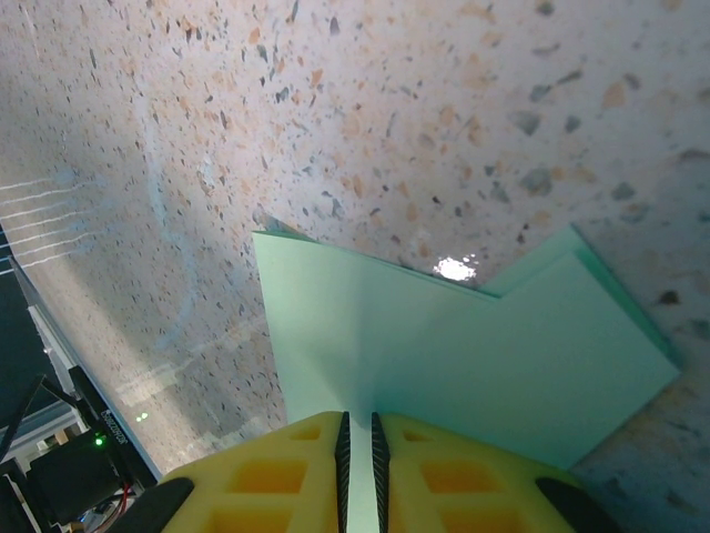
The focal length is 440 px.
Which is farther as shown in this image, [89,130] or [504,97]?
[89,130]

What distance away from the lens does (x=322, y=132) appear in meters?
0.074

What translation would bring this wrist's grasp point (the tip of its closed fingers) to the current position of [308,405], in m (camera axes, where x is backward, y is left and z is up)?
(-0.020, 0.014, -0.001)

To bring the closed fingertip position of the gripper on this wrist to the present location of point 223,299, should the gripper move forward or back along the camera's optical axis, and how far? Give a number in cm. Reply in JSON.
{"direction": "forward", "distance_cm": 3.5}

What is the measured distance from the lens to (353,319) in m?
0.086

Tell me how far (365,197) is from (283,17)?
3.2cm

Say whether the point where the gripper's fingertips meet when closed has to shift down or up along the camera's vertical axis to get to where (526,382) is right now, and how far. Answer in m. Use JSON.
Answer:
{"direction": "up", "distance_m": 0.018}

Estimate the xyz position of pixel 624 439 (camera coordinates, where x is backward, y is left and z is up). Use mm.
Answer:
(-56, -35, -22)

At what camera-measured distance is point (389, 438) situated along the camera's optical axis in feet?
0.248

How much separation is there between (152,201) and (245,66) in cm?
7.5

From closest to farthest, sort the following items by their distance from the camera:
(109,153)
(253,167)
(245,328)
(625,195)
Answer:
1. (625,195)
2. (253,167)
3. (245,328)
4. (109,153)

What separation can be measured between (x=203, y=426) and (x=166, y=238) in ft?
0.320

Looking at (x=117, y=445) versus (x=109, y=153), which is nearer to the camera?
(x=109, y=153)

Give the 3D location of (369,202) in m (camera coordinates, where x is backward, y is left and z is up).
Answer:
(-0.072, -0.002, 0.011)

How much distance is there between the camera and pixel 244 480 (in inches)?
2.68

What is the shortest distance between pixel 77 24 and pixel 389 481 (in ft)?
0.506

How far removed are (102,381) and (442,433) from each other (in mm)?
382

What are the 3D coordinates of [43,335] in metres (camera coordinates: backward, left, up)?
(-0.573, 0.417, -0.087)

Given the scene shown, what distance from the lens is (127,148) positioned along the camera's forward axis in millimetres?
138

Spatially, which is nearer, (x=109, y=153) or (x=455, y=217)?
(x=455, y=217)

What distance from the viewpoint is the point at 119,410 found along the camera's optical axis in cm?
36.6

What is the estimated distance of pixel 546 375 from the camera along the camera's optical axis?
6.0 cm

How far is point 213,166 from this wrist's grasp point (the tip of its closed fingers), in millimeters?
71

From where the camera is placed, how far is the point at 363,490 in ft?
0.357

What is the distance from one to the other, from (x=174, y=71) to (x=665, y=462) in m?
0.117

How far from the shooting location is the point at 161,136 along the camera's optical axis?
0.387ft

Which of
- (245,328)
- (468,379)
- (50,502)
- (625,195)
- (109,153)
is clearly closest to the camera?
(625,195)
